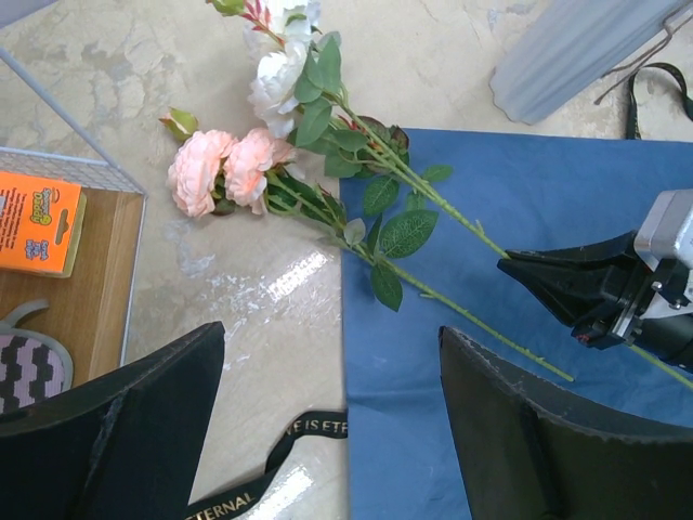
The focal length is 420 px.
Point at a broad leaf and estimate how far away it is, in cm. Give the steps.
Position in the image: (407, 230)
Edges: (381, 246), (436, 219)
Apparent size = √((436 − 381)² + (246 − 219)²) = 61 px
Actual size ≈ 4.9 cm
Distance from the camera = focal length × actual size ÷ apparent size = 420 × 4.9 ÷ 61 = 33.7 cm
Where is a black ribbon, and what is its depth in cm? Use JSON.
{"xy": [227, 504], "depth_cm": 35.7}
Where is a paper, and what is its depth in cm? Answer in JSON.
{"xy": [539, 192], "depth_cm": 46.1}
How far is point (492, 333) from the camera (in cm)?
43.0
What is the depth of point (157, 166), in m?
0.39
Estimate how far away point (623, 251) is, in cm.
27.7
